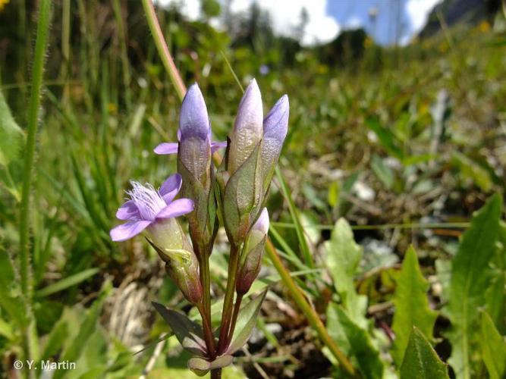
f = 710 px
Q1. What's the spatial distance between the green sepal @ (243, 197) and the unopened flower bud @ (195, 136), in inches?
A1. approx 0.6 in

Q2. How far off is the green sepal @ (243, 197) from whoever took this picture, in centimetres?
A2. I'd say 13.3 cm.

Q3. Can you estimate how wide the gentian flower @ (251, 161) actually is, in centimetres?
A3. It measures about 0.9 cm.

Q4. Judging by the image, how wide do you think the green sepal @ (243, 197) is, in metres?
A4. I'd estimate 0.007 m.

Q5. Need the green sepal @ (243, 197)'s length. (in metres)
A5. About 0.019 m, I think.

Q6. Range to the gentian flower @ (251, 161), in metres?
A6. Roughly 0.132 m.

